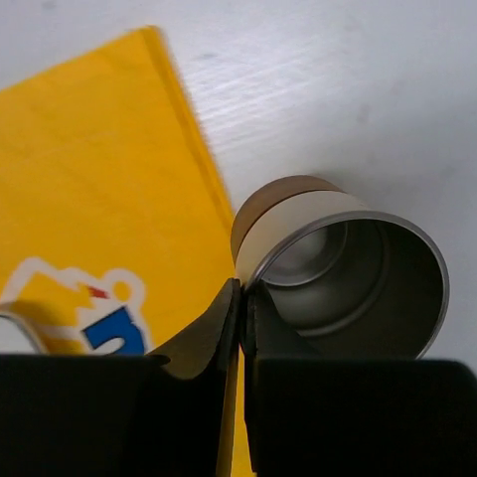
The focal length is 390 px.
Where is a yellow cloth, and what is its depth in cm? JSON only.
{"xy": [87, 206], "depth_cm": 25.6}
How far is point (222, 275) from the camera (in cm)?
26.3
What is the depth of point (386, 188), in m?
0.24
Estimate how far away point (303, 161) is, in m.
0.24
